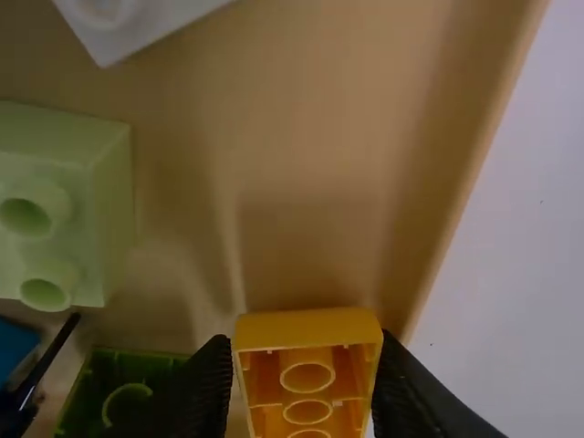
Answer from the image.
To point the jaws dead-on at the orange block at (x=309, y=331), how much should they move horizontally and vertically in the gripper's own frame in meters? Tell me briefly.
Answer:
Shift it 0.002 m to the right and 0.019 m up.
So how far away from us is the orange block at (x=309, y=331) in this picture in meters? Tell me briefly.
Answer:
Roughly 0.075 m from the viewpoint.
